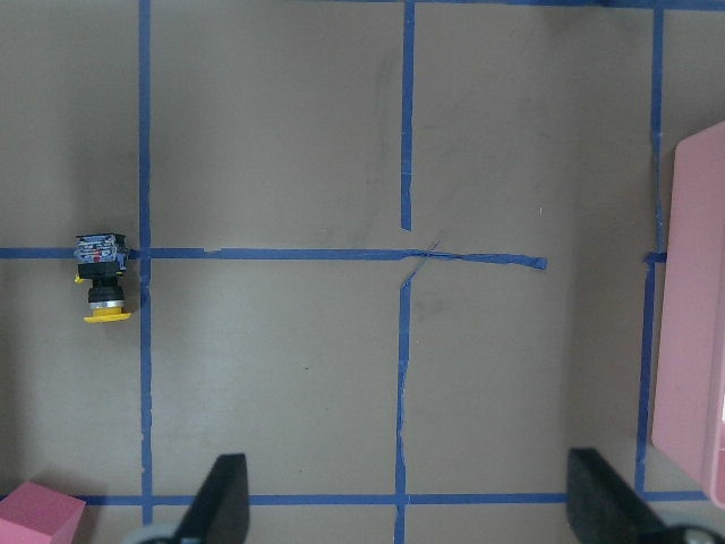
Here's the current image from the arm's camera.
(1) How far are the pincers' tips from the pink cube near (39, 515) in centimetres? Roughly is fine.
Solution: Looks like 45 centimetres.
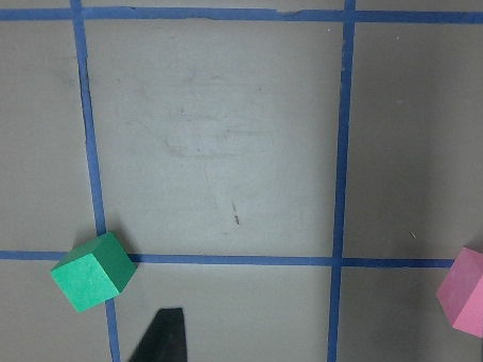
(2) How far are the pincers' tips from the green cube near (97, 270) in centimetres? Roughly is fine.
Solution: Looks like 36 centimetres.
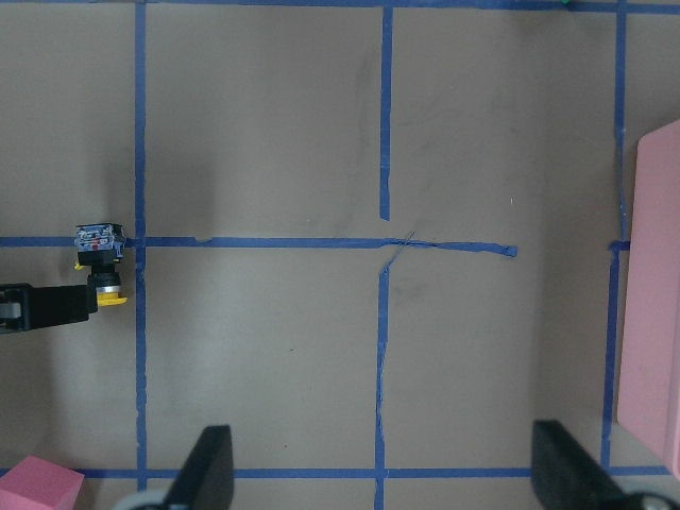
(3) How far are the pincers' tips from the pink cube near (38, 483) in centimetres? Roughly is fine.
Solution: Looks like 45 centimetres.
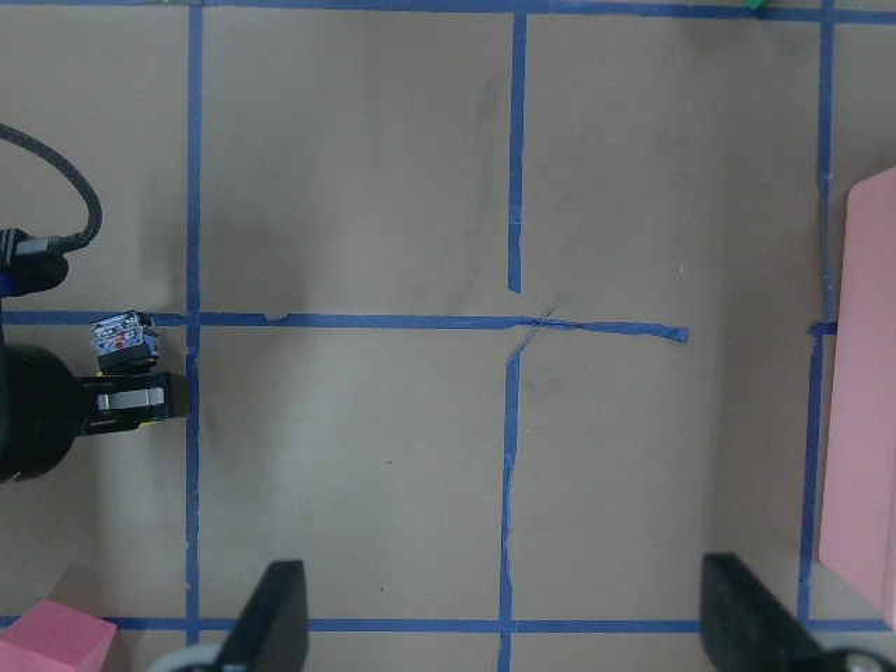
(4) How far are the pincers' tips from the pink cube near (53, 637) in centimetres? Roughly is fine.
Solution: Looks like 45 centimetres.
